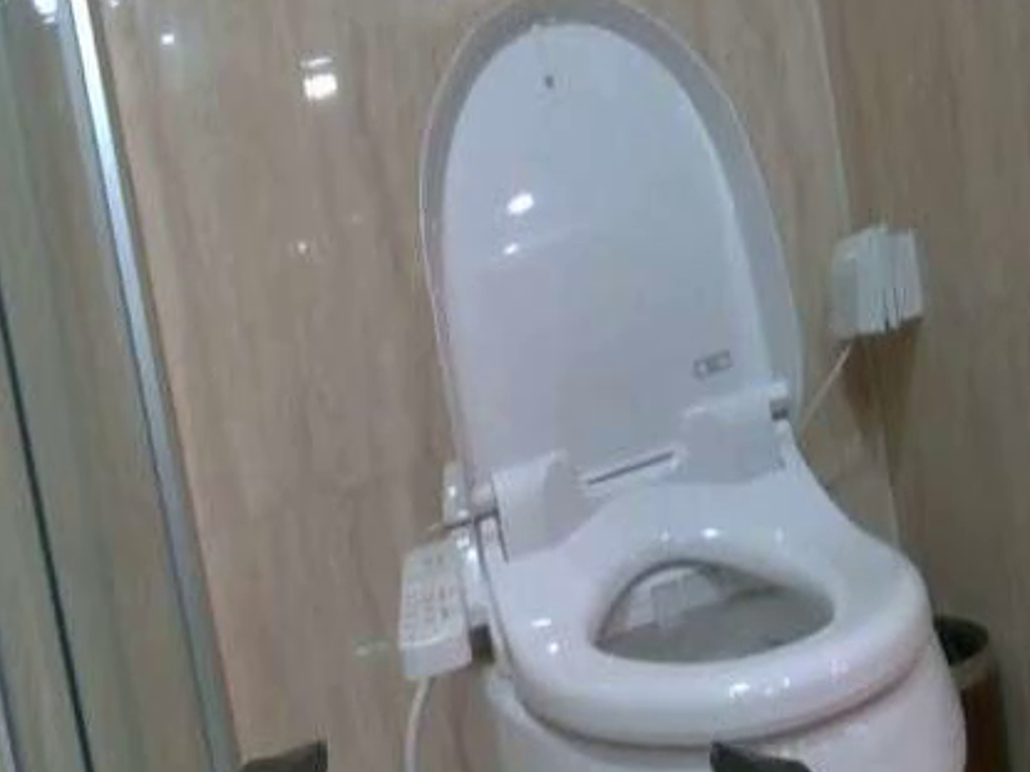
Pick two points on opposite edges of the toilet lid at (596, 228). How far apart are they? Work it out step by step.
Real span ≈ 39.0 cm
Edge pixels: (427, 261), (766, 196)
Span in pixels = sqrt((766 - 427)^2 + (261 - 196)^2) = 345 px
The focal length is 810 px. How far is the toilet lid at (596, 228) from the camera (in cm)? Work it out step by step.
Distance from the camera = focal length * real span / span in pixels = 810 * 39.0 / 345 = 91.6 cm
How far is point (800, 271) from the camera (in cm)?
124.7
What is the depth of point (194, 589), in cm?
115.5
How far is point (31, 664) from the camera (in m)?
0.775
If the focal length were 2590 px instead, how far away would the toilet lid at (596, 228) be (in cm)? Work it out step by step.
Distance from the camera = focal length * real span / span in pixels = 2590 * 39.0 / 345 = 292.8 cm
